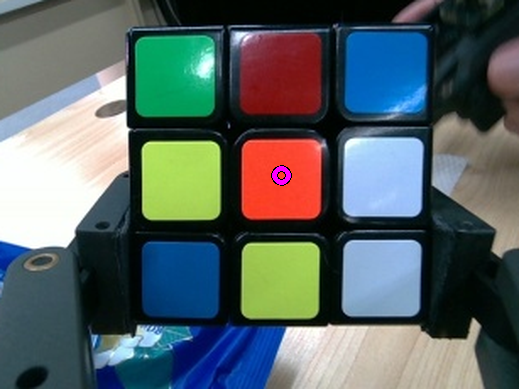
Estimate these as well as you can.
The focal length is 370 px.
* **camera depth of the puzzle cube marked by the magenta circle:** 3.1 inches.
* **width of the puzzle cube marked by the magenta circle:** 2.5 inches.
